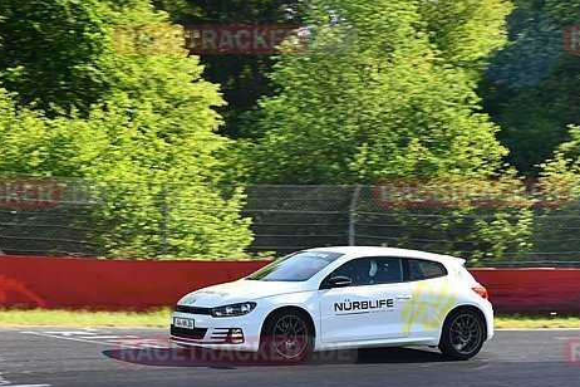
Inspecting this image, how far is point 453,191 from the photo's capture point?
24.5 metres

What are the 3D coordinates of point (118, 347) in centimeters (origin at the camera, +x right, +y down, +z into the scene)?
(-219, 196, 1302)

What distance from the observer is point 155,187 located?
19.9 metres

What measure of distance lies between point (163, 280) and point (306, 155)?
471 inches

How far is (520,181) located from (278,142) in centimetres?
841

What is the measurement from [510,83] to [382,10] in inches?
625

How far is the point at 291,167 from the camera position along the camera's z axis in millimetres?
29702

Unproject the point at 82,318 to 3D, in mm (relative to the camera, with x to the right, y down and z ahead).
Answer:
(-3402, 2045, 16669)

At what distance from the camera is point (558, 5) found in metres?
48.8

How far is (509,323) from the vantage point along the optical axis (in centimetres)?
1865

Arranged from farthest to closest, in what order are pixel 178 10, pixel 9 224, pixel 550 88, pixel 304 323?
pixel 178 10
pixel 550 88
pixel 9 224
pixel 304 323

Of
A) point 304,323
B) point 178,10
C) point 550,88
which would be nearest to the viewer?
point 304,323

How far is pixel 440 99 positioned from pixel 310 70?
4.54 metres

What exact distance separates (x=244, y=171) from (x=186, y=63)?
33.3ft

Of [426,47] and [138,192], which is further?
[426,47]

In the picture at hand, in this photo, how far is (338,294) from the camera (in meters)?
12.3

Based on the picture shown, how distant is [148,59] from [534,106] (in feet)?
59.6

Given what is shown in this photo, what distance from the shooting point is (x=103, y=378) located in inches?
412

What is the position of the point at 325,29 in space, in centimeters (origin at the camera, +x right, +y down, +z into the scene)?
(111, -511, 3239)

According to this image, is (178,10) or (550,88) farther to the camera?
(178,10)

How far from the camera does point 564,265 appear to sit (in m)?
21.6

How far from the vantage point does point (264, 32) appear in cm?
5601

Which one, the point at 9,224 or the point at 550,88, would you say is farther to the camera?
the point at 550,88
